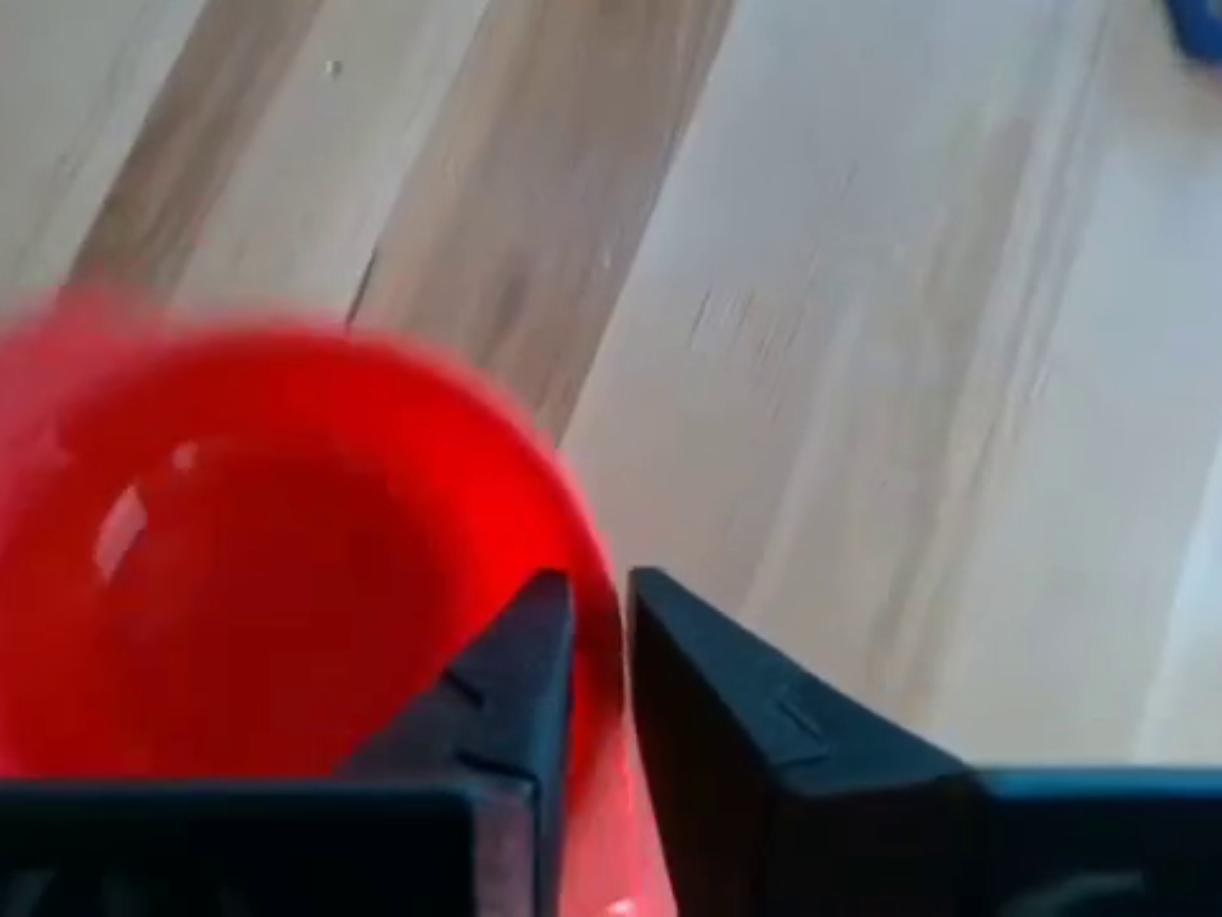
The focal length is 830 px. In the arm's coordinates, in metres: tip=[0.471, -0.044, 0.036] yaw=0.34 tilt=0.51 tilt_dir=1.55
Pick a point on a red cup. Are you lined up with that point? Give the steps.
Red cup: pixel (245, 510)
Where the gripper would land: (545, 590)
Error right in the picture ≈ -0.050 m
Error up in the picture ≈ 0.012 m
Picture right, in the arm's axes = (cos(yaw), sin(yaw)) = (cos(0.34), sin(0.34)) = (0.943, 0.333)
Picture up, in the arm's axes = (-sin(yaw), cos(yaw)) = (-0.333, 0.943)
Move = error right * picture right + error up * picture up = -0.050 * (0.943, 0.333) + 0.012 * (-0.333, 0.943) = (-0.051, -0.005) m
Goal = tip + move = (0.471, -0.044) + (-0.051, -0.005) = (0.420, -0.049) m
Length of the move = sqrt((-0.051)^2 + (-0.005)^2) = 0.051 m
Lined up (within 0.02 m)? 0.051 >= 0.02, so no
